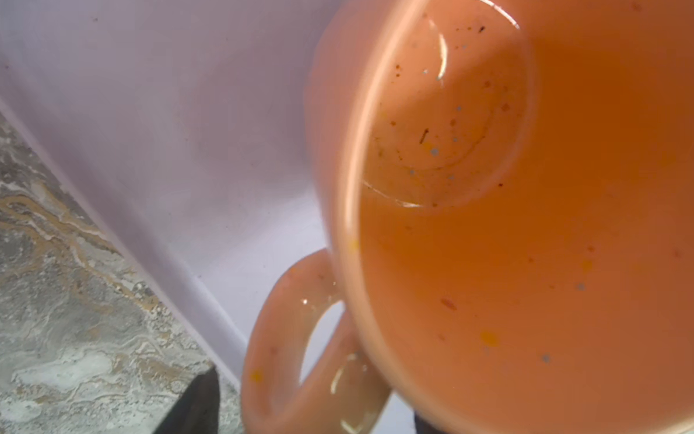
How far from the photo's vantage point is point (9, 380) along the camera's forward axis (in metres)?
0.164

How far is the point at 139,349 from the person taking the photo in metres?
0.168

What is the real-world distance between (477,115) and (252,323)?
116mm

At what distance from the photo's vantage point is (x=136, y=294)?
15.8cm

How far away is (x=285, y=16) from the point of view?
0.124 meters

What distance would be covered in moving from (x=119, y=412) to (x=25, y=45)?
0.147m

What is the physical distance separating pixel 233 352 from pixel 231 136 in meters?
0.084

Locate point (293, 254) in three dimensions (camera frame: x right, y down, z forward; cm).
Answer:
(-2.2, 1.3, 15.8)

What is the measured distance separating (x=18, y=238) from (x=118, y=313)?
0.152 ft

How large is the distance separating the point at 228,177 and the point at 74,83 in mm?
59

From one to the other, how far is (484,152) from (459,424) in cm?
9.4

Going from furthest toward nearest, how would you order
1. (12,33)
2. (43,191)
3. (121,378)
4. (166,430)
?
(121,378), (43,191), (12,33), (166,430)

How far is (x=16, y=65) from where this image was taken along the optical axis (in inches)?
4.54

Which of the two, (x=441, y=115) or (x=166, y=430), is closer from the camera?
(x=166, y=430)

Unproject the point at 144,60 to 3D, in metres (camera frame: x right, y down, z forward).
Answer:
(-0.068, -0.049, 0.123)

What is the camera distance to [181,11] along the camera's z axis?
0.390ft

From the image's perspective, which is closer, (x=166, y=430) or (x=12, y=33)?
(x=166, y=430)

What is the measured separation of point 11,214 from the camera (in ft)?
0.454

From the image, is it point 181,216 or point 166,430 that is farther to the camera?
point 181,216

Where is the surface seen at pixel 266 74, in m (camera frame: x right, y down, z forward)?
(-0.028, -0.047, 0.130)

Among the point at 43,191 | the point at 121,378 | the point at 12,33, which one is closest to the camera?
the point at 12,33

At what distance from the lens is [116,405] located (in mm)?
177

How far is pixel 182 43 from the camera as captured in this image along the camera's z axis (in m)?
0.123
